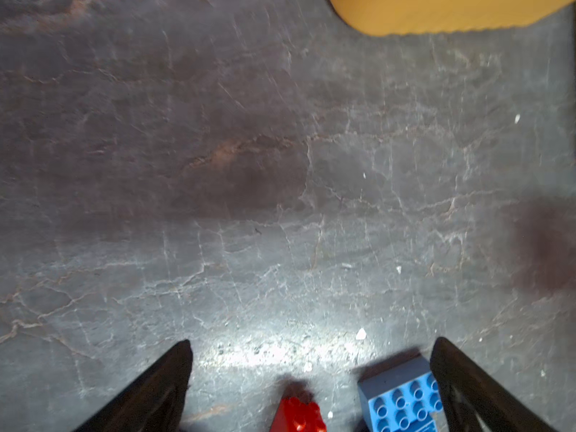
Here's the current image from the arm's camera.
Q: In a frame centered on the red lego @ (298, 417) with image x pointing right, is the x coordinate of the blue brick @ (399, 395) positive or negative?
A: Positive
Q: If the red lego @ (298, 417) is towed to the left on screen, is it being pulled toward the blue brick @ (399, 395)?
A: No
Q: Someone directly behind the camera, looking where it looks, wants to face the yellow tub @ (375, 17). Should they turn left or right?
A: Right
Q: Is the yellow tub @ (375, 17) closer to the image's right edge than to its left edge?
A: Yes
